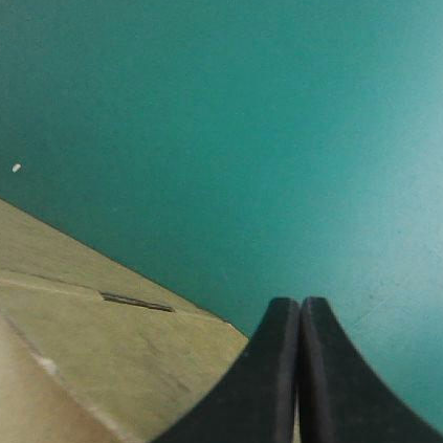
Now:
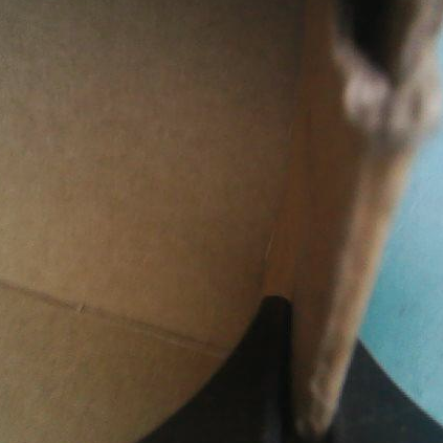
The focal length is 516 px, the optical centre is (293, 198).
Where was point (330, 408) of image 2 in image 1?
on the gripper
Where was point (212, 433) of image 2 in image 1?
on the gripper
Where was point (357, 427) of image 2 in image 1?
on the gripper
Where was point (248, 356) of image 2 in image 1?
on the gripper
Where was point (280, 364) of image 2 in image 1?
on the gripper
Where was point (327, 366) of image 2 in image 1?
on the gripper
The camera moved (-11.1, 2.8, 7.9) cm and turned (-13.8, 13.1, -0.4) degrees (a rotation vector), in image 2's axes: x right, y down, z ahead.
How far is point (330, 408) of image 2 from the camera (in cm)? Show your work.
Match in image 1: it moves with the camera, so can't triangulate
Depth: about 7.7 cm
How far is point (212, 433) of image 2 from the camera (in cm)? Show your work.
Match in image 1: it moves with the camera, so can't triangulate
Depth: about 6.8 cm
